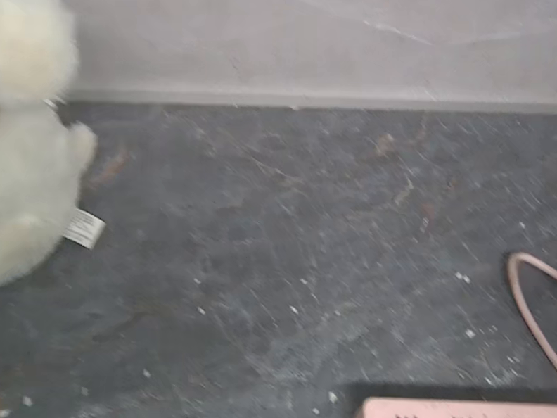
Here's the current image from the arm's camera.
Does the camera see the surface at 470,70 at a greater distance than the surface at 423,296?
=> yes
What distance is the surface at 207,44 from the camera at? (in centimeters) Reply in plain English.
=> Judging by eye, the surface at 207,44 is 48.7cm from the camera.
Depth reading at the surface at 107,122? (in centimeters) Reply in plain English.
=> The camera is separated from the surface at 107,122 by 45.1cm.
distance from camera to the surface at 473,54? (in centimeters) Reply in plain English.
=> Seen from the camera, the surface at 473,54 lies at a depth of 56.4cm.
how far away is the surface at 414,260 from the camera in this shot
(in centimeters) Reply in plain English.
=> From the viewpoint of this photo, the surface at 414,260 is 42.5cm away.
